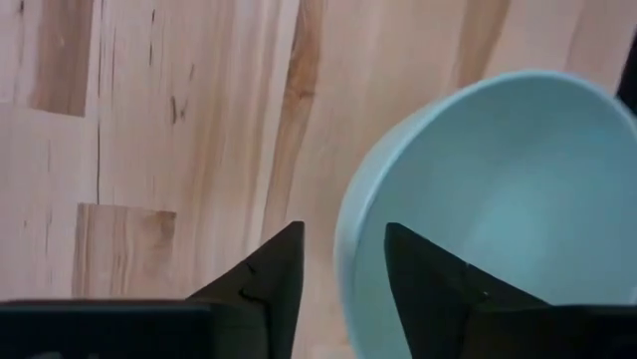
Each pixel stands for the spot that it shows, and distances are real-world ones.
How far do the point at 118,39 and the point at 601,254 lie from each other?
0.824ft

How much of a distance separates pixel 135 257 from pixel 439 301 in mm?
156

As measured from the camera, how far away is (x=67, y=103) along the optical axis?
144 millimetres

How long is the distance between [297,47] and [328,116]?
39mm

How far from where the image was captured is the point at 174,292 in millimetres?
174

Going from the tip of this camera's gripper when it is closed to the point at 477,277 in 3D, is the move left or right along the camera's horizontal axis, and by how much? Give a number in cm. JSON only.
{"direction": "right", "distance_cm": 2.3}

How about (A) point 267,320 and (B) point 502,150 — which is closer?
(A) point 267,320

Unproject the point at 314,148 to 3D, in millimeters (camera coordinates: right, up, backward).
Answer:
(-4, 19, -180)

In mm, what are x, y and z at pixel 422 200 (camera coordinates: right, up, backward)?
(53, -10, -166)

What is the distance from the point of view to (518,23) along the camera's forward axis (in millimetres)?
202

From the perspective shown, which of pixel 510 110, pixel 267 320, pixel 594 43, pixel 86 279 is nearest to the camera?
pixel 267 320

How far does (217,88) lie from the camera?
16.1cm

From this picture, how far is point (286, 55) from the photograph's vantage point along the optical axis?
167 millimetres

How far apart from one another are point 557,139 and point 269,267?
0.481ft

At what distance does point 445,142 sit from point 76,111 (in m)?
0.17

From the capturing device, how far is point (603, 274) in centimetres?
15.6

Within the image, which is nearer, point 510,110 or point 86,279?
point 510,110

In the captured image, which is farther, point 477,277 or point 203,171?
point 203,171

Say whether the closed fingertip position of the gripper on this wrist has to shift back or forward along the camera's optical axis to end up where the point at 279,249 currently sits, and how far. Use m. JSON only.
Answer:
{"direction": "back", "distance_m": 0.027}

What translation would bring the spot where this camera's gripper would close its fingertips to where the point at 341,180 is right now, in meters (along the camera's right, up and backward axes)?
(0.002, 0.020, -0.078)

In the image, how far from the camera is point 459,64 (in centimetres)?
19.5

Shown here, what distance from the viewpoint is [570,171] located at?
0.505ft

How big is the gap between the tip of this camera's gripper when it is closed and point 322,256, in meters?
0.09

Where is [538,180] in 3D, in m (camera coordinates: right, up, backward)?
(0.112, 0.001, -0.163)

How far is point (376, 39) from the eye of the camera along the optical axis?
17.8 cm

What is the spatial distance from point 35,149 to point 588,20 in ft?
1.09

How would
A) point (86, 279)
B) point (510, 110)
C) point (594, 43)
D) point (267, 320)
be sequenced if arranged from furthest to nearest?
point (594, 43)
point (86, 279)
point (510, 110)
point (267, 320)
